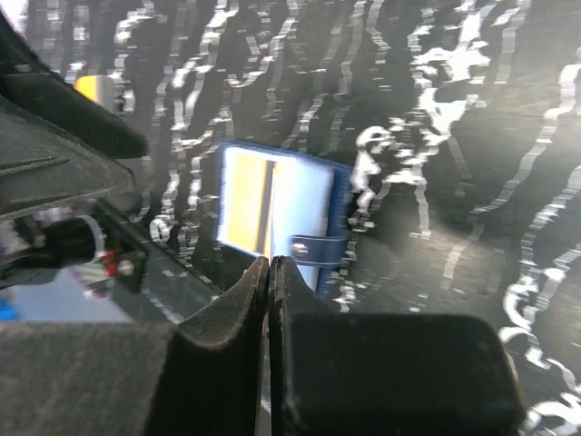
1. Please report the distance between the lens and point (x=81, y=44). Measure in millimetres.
approximately 448 millimetres
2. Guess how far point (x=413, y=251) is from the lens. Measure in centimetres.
approximately 26.5 centimetres
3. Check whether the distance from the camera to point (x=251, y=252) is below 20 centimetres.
no
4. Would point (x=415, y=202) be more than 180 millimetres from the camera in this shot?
yes
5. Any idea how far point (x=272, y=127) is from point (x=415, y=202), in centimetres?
approximately 13.8 centimetres
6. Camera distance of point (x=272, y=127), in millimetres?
approximately 314 millimetres
